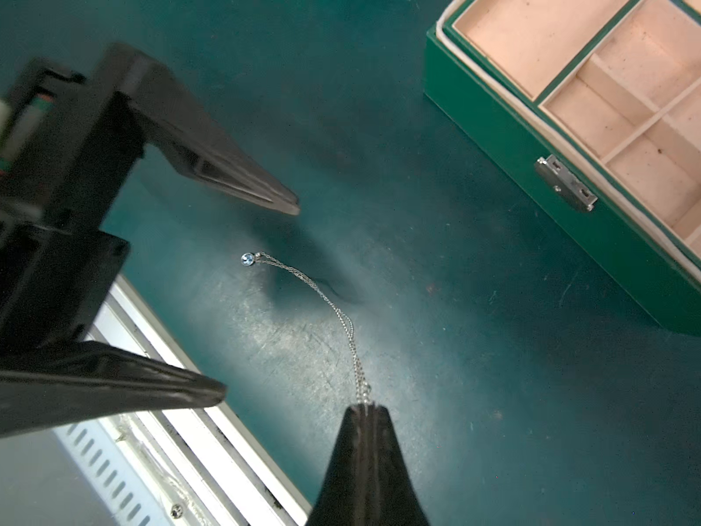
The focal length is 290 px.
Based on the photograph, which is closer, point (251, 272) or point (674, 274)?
point (674, 274)

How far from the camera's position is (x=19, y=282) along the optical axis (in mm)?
105

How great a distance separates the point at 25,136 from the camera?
4.08 inches

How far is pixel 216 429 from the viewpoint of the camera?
252 millimetres

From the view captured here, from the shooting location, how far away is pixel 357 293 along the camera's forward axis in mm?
233

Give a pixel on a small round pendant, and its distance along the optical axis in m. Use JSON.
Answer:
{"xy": [247, 258], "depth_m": 0.252}

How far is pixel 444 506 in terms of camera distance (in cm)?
21.2

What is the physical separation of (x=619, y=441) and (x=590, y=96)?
206 mm

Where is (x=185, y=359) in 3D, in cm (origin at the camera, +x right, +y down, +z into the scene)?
(-13.9, 7.6, 25.7)

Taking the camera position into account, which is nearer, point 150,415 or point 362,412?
point 362,412

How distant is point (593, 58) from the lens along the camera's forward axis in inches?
5.99

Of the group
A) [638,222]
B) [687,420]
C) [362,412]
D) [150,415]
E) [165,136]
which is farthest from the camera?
[150,415]

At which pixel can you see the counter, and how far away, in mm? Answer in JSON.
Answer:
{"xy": [476, 363], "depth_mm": 213}

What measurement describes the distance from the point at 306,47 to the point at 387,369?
0.26m

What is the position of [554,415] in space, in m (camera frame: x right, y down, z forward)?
(0.141, 0.098, 0.201)

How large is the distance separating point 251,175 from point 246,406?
0.19m

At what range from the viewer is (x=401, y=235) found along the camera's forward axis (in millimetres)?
228

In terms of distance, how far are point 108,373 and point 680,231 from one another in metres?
0.27

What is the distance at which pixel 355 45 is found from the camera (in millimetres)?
244
